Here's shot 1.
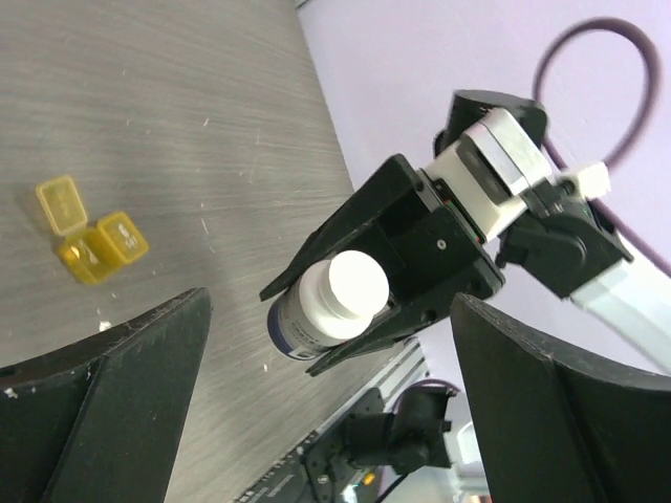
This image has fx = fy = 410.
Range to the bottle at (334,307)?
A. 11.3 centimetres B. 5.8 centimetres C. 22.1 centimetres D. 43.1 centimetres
C
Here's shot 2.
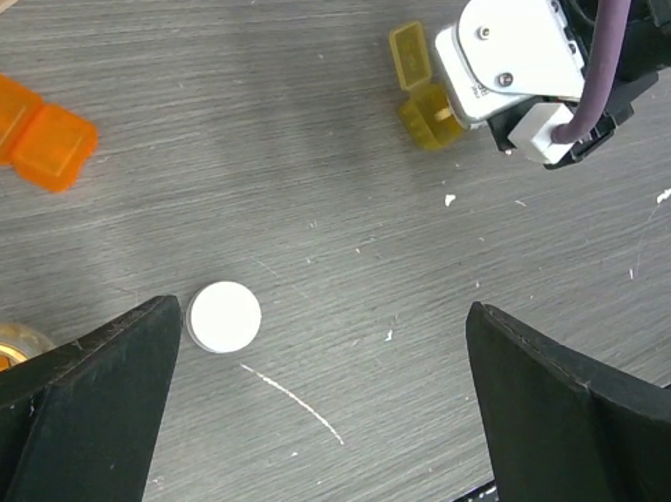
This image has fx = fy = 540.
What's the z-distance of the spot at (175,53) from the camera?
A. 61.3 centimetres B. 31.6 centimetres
B
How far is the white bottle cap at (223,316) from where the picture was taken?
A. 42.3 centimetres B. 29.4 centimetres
B
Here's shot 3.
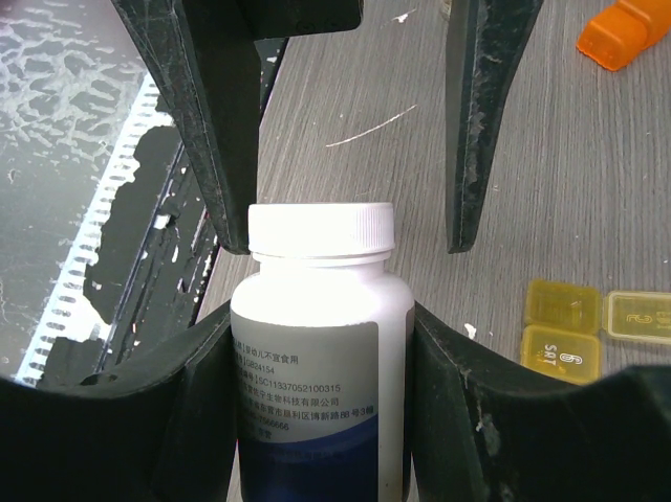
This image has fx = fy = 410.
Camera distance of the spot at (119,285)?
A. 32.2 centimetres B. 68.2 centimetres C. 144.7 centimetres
A
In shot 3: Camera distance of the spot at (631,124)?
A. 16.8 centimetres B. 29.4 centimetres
B
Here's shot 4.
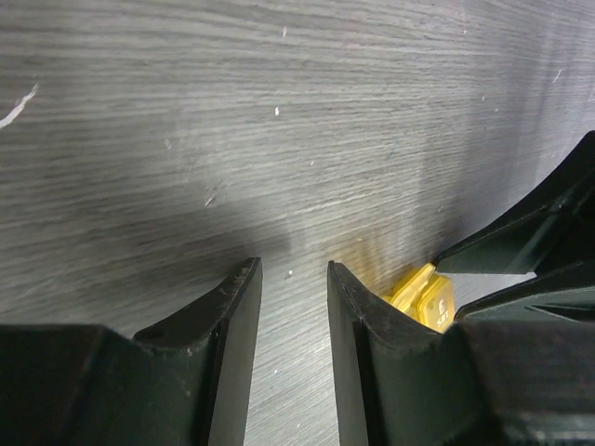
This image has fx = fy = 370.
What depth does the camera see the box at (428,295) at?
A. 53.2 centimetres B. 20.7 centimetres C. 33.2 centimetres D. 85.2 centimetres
B
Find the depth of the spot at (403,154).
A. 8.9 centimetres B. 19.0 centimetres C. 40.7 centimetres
B
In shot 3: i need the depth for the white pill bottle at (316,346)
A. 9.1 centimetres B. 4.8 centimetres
A
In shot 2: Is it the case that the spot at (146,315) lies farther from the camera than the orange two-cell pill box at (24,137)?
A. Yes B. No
B
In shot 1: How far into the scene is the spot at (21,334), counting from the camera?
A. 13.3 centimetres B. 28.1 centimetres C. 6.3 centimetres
B
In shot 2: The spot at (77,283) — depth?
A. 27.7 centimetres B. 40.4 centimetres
A
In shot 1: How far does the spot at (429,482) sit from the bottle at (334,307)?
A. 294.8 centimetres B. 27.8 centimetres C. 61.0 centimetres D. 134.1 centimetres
C
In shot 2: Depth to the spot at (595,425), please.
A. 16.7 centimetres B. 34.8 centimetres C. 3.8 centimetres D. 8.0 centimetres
D
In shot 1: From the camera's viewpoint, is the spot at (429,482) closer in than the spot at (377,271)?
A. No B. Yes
A
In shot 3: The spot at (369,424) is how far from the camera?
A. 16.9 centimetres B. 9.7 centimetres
B
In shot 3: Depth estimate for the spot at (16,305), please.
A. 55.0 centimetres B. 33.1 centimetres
B
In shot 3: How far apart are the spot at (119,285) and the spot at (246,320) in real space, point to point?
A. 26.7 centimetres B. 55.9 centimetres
A
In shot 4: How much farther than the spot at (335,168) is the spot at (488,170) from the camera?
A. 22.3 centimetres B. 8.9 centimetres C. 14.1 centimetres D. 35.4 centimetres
B
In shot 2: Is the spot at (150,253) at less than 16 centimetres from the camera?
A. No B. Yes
A
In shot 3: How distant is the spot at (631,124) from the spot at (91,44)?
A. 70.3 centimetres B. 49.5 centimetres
B
